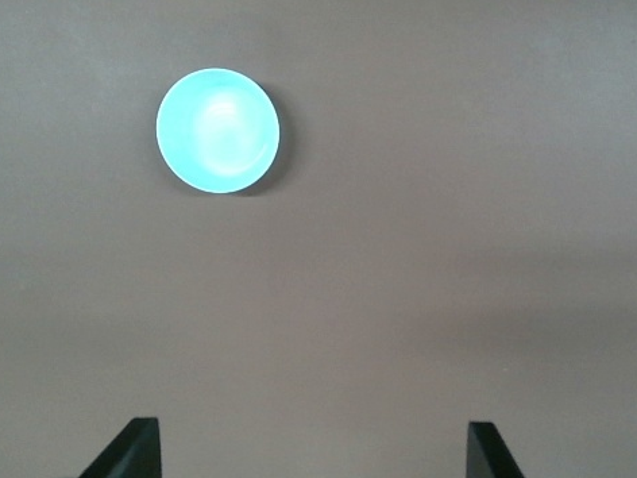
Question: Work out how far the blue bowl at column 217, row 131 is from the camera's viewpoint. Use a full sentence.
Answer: Relative to the camera, the blue bowl at column 217, row 131 sits at a depth of 55.6 cm.

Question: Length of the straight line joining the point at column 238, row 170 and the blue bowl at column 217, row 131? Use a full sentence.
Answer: From the point at column 238, row 170 to the blue bowl at column 217, row 131 it is 4.6 cm.

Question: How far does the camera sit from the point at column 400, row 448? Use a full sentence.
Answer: The depth of the point at column 400, row 448 is 61.1 cm.

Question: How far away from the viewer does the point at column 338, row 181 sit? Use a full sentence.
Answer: The point at column 338, row 181 appears at a camera distance of 56.3 cm.

